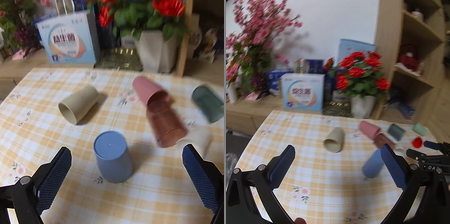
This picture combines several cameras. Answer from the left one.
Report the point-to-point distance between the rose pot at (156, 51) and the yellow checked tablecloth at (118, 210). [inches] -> 18
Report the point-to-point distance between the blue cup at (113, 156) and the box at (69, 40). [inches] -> 22
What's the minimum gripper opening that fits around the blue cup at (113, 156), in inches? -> 2
